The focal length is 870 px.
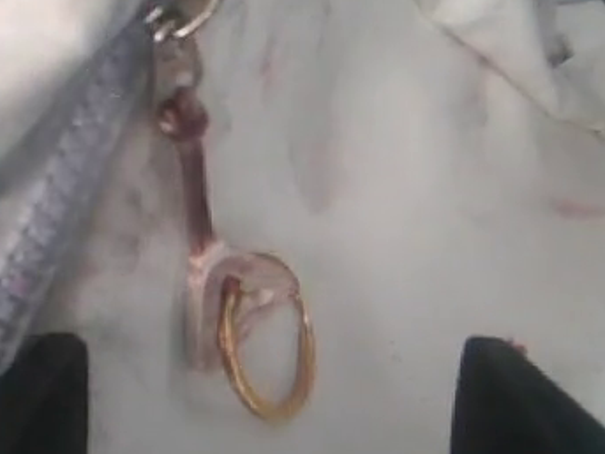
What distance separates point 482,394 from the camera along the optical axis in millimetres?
123

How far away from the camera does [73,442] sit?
123 millimetres

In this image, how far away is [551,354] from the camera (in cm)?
22.1

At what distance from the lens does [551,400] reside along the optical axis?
0.334ft

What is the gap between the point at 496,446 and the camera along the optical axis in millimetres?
114

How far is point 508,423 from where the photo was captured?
11.0cm
